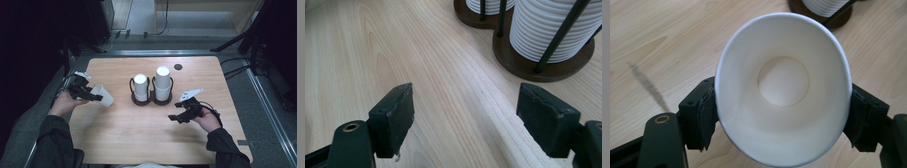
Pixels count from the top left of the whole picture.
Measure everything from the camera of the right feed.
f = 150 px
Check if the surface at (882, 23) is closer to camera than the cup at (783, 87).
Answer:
No
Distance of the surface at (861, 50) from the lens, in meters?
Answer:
~0.242 meters
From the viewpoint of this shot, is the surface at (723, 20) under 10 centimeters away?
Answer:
No
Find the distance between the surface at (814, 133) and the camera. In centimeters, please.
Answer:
~8.9 centimeters
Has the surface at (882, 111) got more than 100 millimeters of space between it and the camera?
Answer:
No
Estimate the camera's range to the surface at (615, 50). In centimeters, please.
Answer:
~18.0 centimeters
